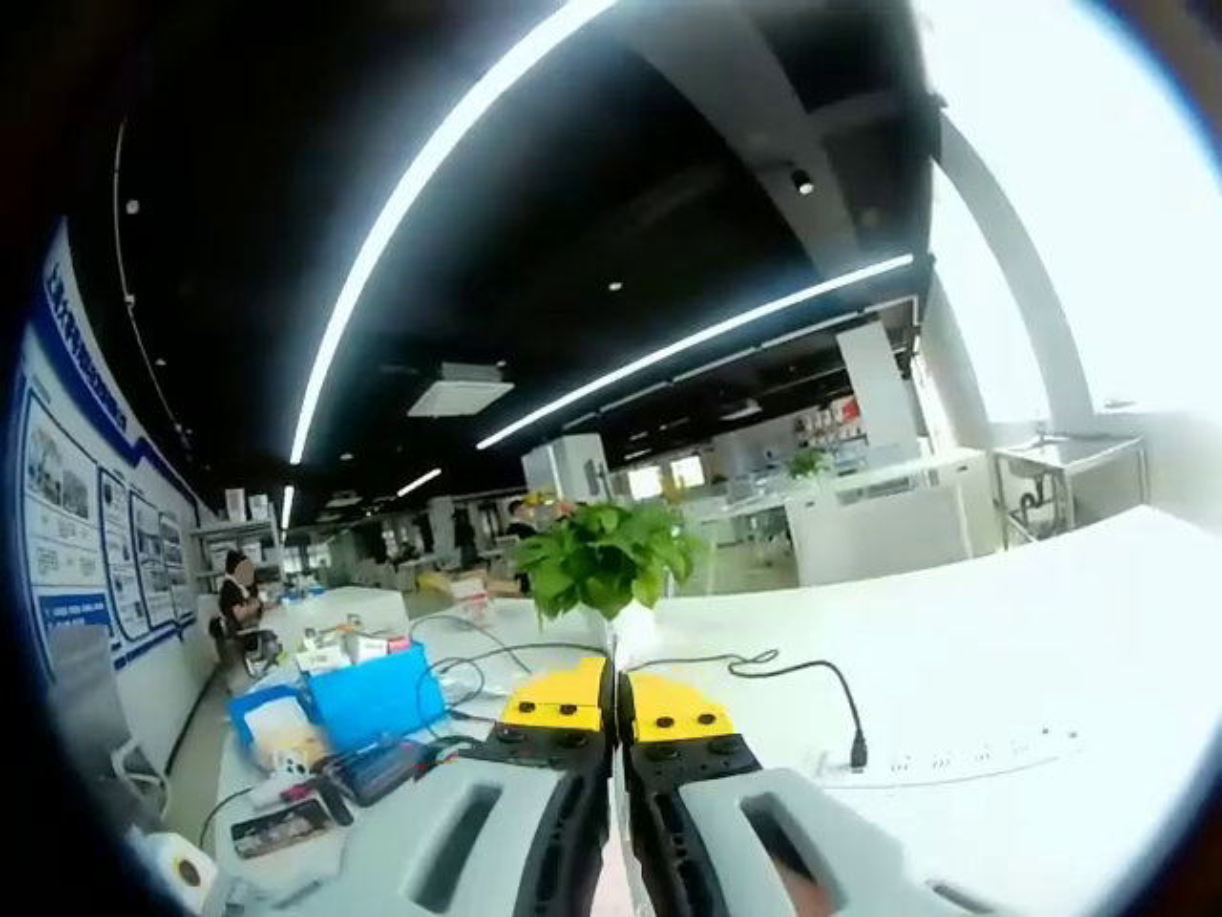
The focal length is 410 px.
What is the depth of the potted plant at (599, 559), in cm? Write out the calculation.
True size ≈ 24.1 cm
Opposite edges: (549, 528), (659, 596)
Size in pixels = √((659 − 549)² + (596 − 528)²) = 129 px
Distance from the camera = focal length × true size / size in pixels = 410 × 24.1 / 129 = 76.6 cm
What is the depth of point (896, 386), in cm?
429.4
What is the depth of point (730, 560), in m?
4.039
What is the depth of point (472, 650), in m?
0.939
